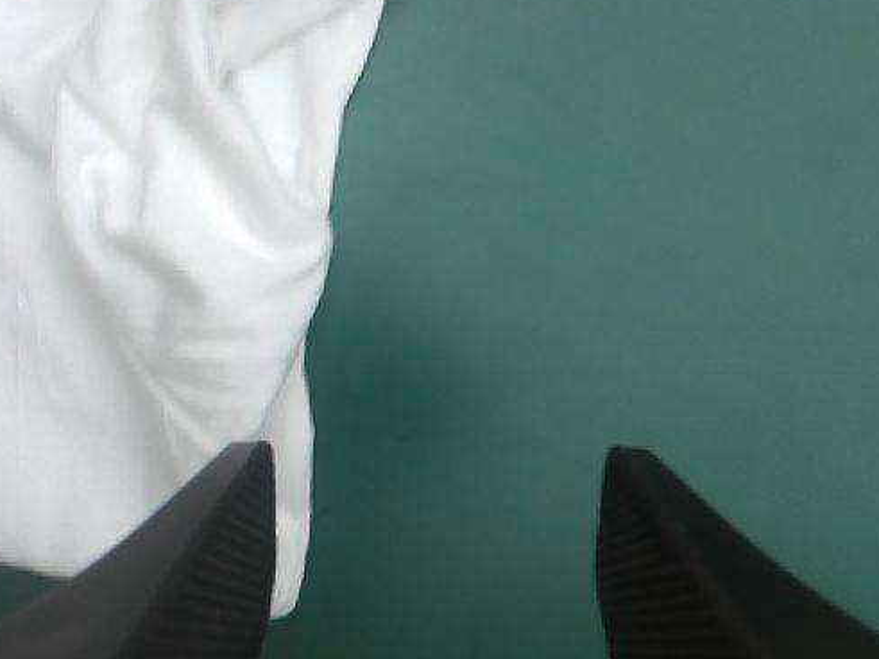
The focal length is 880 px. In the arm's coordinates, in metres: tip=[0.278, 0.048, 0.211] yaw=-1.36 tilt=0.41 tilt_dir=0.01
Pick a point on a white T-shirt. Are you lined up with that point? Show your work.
White T-shirt: pixel (106, 74)
Going straight down, the gripper lands at: (392, 406)
Error right in the image ≈ -0.080 m
Error up in the image ≈ 0.090 m
Image right, in the arm's axes = (cos(yaw), sin(yaw)) = (cos(-1.36), sin(-1.36)) = (0.209, -0.978)
Image up, in the arm's axes = (-sin(yaw), cos(yaw)) = (0.978, 0.209)
Move = error right × image right + error up × image up = -0.080 × (0.209, -0.978) + 0.090 × (0.978, 0.209) = (0.071, 0.097) m
New position = tip + move = (0.278, 0.048) + (0.071, 0.097) = (0.349, 0.145) m
Distance to move = √(0.071² + 0.097²) = 0.120 m
Lined up (within 0.02 m)? 0.120 ≥ 0.02, so no
